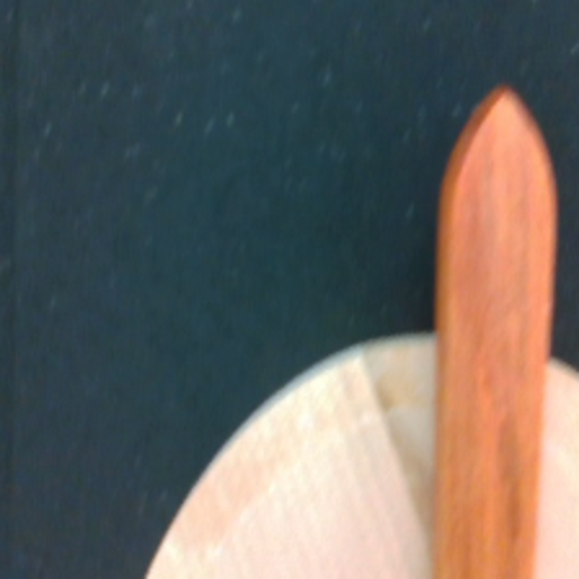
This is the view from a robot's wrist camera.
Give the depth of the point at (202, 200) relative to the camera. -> In this image, the depth of the point at (202, 200) is roughly 12.3 cm.
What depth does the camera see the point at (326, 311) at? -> The distance between the lens and the point at (326, 311) is 12.4 cm.
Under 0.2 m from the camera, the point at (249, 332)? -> yes
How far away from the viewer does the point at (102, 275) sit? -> Along the camera's viewing axis, the point at (102, 275) is 12.4 cm out.
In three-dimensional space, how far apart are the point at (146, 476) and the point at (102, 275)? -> Going straight from the point at (146, 476) to the point at (102, 275) covers 2.8 cm.
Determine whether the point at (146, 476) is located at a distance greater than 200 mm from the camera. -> no
